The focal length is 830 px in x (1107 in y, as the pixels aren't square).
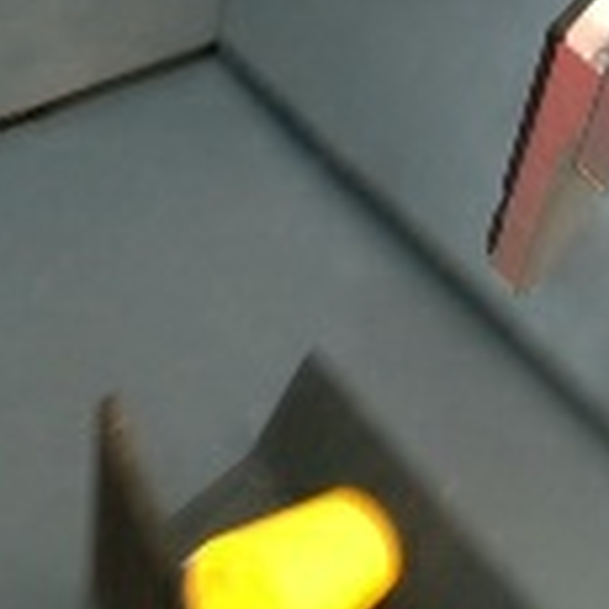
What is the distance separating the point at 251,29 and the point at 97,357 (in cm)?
21.8

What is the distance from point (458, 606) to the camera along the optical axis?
0.298 m

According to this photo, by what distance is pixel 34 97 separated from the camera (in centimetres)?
44.1

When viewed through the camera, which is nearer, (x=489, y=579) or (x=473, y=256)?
(x=489, y=579)

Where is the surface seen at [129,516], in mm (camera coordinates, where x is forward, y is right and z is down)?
(252, -52, 47)

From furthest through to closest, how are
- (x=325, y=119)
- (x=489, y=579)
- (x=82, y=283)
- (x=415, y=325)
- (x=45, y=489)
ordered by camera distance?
(x=325, y=119), (x=415, y=325), (x=82, y=283), (x=45, y=489), (x=489, y=579)

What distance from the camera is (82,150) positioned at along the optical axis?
1.448 feet

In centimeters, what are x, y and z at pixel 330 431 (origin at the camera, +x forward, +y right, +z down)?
(32.7, 1.0, 3.6)

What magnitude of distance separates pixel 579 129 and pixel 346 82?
1.258ft

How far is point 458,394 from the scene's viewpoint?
0.396 meters

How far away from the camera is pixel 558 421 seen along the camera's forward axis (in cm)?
40.0

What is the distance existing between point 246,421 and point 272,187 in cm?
13.2

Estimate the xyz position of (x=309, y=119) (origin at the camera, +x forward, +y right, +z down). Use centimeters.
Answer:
(48.2, 0.3, -8.2)

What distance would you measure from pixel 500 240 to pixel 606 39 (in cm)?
3.1

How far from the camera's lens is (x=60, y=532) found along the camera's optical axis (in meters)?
0.309

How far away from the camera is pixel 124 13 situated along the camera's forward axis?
47.8cm

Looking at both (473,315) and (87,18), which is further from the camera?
(87,18)

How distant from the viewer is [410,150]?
453mm

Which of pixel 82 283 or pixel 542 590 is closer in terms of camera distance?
pixel 542 590

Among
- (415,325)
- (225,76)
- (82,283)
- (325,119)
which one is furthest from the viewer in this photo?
(225,76)

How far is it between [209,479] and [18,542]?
7.5 cm

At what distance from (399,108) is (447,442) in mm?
154

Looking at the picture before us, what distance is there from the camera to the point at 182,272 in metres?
0.404
